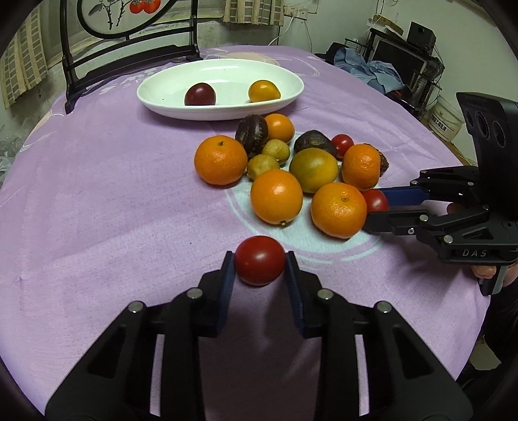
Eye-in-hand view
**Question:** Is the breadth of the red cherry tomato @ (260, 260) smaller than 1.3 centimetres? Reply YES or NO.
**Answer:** NO.

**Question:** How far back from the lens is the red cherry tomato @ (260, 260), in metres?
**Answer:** 0.104 metres.

